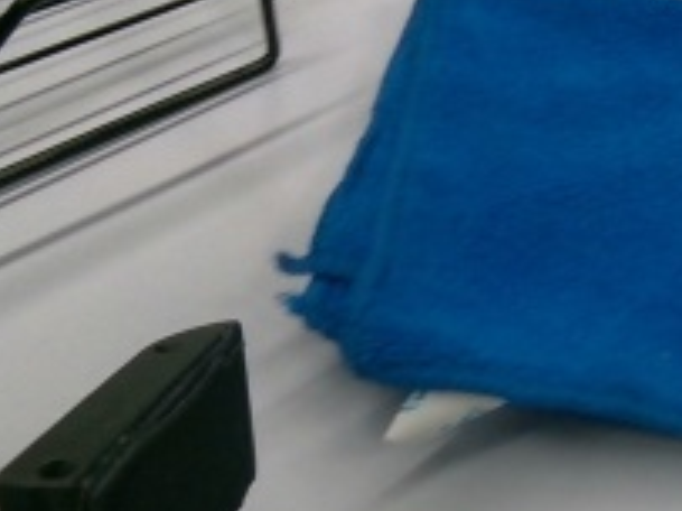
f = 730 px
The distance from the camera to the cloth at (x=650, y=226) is 174 millimeters.
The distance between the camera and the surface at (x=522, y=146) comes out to 194 millimeters.
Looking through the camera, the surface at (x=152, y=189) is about 215 millimeters away.
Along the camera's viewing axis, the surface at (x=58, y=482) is 66 millimeters out.
